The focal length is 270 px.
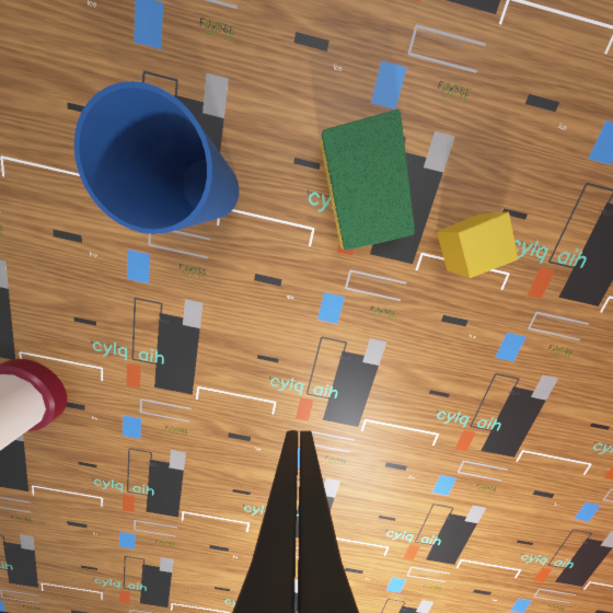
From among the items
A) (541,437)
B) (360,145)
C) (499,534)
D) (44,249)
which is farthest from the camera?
(499,534)

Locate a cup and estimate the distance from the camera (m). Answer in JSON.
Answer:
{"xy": [150, 161], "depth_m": 0.211}

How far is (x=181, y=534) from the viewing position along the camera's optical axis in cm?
40.1

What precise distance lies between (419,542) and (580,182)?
1.641 feet

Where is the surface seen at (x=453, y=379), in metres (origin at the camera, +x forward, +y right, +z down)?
(0.321, 0.176, 0.087)

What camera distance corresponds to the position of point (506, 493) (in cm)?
37.0

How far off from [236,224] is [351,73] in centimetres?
16.9

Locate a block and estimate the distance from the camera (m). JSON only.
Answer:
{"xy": [478, 244], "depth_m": 0.234}

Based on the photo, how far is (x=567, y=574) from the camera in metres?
0.414

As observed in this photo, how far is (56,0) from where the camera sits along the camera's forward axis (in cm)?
22.4

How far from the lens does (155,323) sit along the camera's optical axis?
0.305m

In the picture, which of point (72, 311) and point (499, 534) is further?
point (499, 534)

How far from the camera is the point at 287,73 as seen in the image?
237 millimetres

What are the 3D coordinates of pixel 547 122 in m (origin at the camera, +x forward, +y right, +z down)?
(0.244, 0.220, -0.168)

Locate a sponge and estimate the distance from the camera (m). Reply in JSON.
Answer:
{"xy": [368, 180], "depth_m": 0.230}

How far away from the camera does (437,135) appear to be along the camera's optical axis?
0.815 feet

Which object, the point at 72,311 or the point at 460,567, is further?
the point at 460,567

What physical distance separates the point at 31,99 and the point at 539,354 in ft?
1.895

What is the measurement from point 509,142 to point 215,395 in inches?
16.06

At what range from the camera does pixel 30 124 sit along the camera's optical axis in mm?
250
